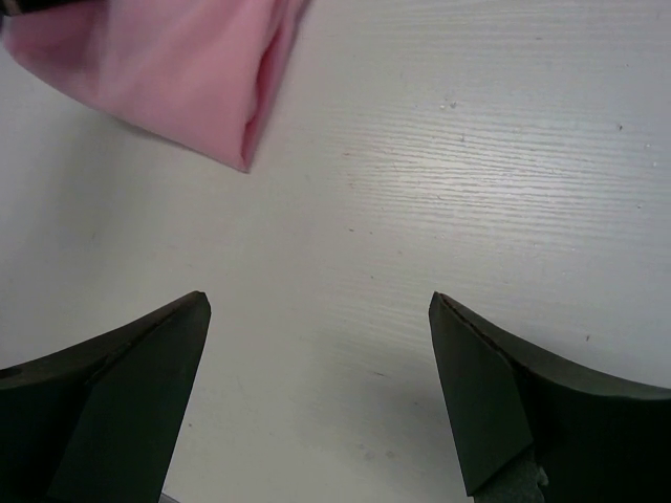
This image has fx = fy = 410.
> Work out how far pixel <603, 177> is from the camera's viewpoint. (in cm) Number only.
21.8
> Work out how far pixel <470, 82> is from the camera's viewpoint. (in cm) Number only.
24.8
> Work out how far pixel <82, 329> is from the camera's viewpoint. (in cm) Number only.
39.3
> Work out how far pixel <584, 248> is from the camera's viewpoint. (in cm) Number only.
22.2
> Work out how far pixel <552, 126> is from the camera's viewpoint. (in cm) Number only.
22.9
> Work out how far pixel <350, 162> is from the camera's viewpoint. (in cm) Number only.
28.0
